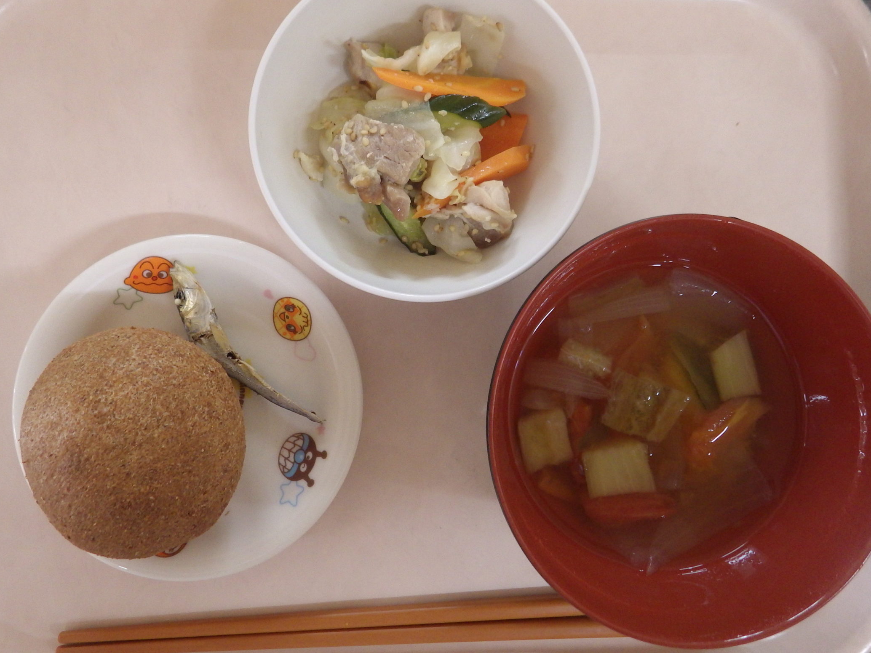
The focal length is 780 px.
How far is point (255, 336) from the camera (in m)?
0.262
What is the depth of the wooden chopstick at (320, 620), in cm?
27.5
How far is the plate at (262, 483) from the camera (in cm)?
27.1
